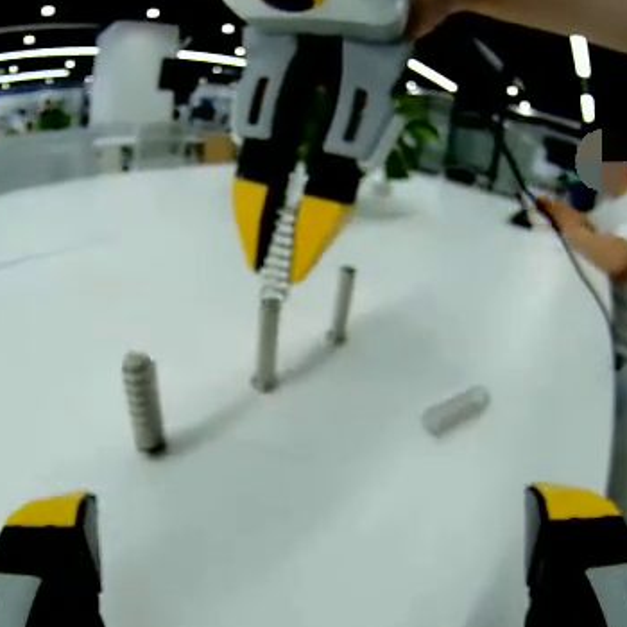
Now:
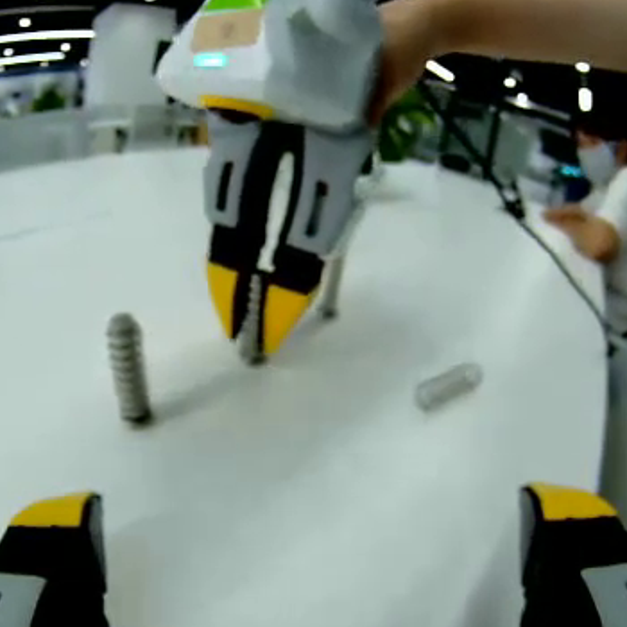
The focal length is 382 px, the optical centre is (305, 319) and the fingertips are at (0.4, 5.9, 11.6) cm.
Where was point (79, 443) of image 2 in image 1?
[91, 470]
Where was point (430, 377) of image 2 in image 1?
[440, 401]
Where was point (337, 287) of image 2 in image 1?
[348, 308]
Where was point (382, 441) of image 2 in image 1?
[392, 465]
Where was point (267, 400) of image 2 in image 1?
[279, 428]
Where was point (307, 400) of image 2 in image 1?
[319, 428]
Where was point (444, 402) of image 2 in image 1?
[453, 426]
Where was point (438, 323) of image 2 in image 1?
[446, 344]
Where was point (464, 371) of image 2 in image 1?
[473, 394]
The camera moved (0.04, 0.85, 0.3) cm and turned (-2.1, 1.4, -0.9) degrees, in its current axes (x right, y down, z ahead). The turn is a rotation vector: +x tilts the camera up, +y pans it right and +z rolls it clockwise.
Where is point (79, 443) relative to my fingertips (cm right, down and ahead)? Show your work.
In image 1: (91, 470)
Lens distortion: too large to triangulate
Depth by eye ~ 15.2 cm
Right of the camera ~ -10.8 cm
Down from the camera ~ 5.9 cm
From the fingertips = (right, down, depth) - fingertips = (-10.8, 5.9, 15.2) - (0.4, 5.9, 11.6) = (-11.2, 0.0, 3.6) cm
Would the fingertips close on that exact spot? no
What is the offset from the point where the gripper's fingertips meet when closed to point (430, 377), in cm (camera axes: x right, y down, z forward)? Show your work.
In image 1: (440, 401)
Lens distortion: too large to triangulate
Depth by eye ~ 23.8 cm
Right of the camera ~ 8.2 cm
Down from the camera ~ 3.8 cm
From the fingertips = (right, down, depth) - fingertips = (8.2, 3.8, 23.8) - (0.4, 5.9, 11.6) = (7.8, -2.1, 12.2) cm
Would the fingertips close on that exact spot? no
